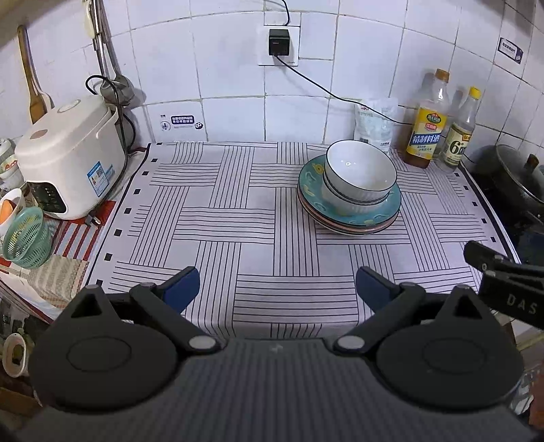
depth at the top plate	44.5 cm
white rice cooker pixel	(68,153)
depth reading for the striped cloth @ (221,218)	45.9 cm
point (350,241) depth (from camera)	42.6 cm
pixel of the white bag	(374,126)
